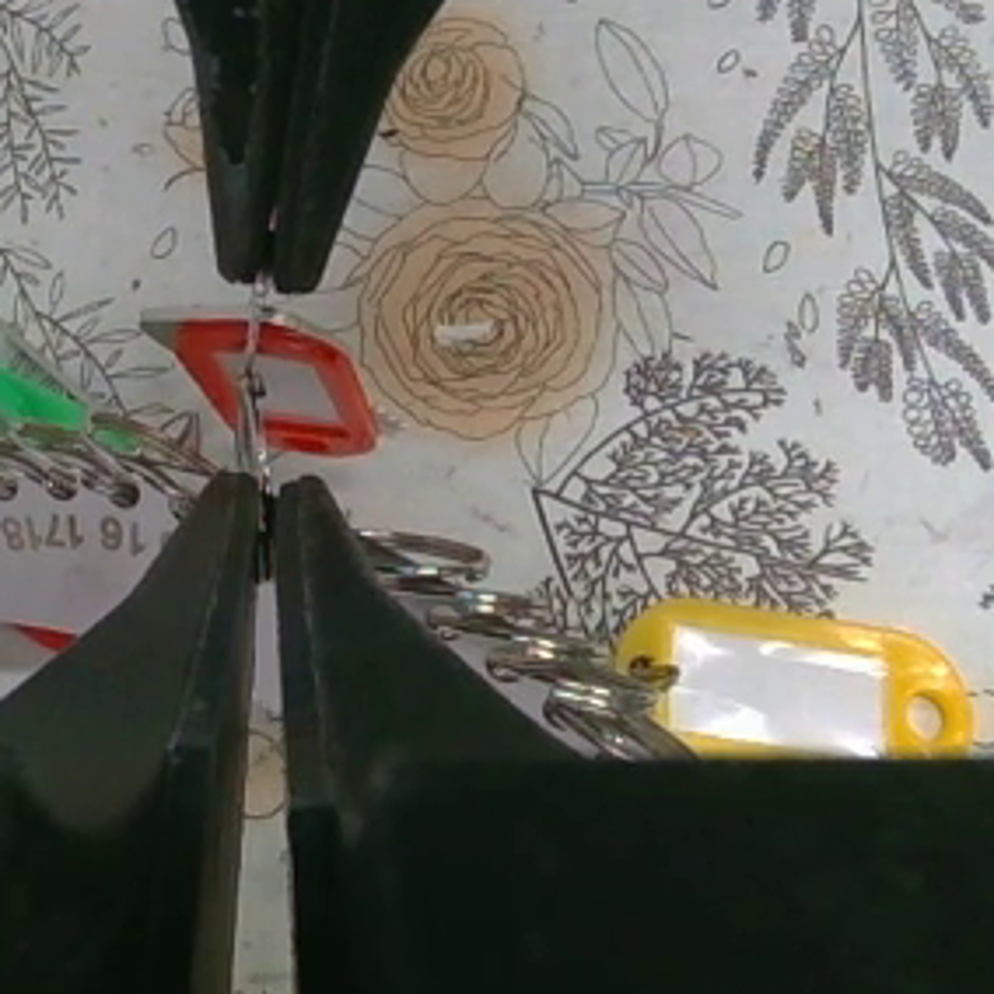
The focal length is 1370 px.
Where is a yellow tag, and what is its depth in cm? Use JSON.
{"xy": [771, 680], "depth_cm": 18.1}
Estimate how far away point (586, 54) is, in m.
0.225
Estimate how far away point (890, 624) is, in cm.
18.8
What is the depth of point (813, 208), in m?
0.209
